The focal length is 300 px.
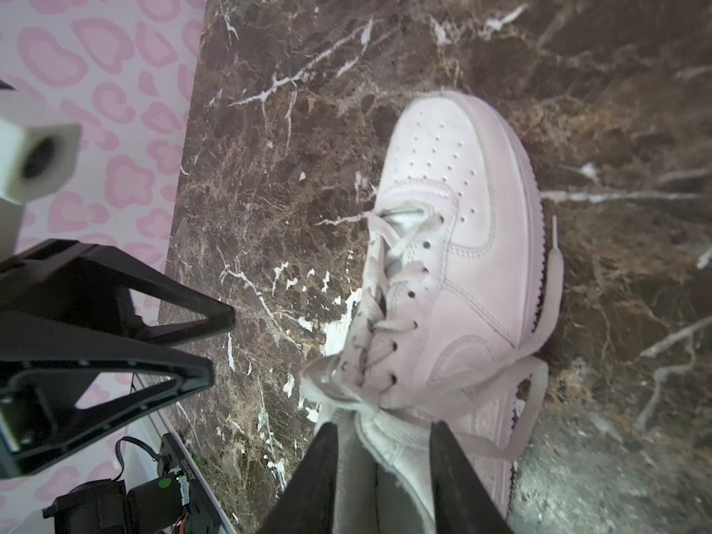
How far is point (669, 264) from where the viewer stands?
0.440 ft

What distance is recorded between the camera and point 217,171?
48.1 cm

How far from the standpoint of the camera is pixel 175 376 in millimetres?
148

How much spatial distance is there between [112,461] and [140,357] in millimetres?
799

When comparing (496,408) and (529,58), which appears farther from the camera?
(529,58)

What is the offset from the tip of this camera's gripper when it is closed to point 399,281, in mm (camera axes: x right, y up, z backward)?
(16, 44, -59)

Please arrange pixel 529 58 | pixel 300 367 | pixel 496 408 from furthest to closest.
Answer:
1. pixel 300 367
2. pixel 529 58
3. pixel 496 408

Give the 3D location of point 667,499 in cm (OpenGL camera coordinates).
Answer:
(15.0, -10.5, -13.0)

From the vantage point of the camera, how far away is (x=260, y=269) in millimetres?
383

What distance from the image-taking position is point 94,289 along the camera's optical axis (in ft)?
0.581

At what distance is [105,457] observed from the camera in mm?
692

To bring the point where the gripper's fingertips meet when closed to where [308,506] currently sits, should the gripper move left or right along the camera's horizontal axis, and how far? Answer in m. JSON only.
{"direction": "left", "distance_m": 0.017}

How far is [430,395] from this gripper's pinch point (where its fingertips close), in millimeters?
40

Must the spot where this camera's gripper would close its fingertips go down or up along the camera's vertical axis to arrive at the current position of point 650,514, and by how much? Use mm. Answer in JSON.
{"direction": "down", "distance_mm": 63}

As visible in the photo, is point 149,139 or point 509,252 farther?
point 149,139

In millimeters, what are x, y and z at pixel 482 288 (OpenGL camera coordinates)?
(65, -10, -149)

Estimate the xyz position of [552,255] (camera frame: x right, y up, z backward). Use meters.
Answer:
(0.117, 0.006, -0.168)

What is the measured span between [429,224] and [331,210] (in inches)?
6.33

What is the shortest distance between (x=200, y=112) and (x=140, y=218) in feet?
0.807

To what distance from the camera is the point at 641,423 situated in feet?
0.451

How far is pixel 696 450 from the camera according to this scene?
124mm

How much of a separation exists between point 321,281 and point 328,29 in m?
0.251

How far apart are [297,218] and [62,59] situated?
1.659ft

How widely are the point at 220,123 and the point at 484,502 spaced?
21.45 inches

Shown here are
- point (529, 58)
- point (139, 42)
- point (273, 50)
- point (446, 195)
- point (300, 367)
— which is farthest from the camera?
point (139, 42)

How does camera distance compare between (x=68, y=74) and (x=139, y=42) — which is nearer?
(x=68, y=74)

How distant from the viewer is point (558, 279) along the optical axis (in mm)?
165
